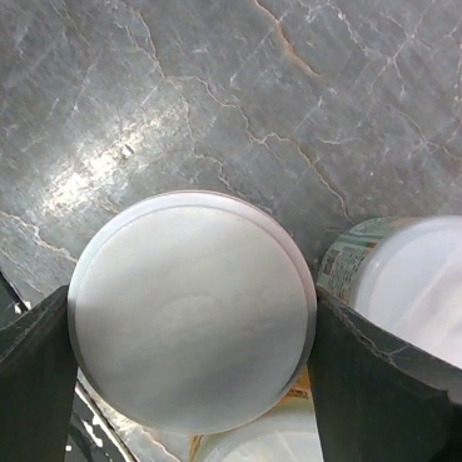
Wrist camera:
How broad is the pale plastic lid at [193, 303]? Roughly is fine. about 6 centimeters
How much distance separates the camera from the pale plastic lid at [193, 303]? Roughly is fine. about 13 centimeters
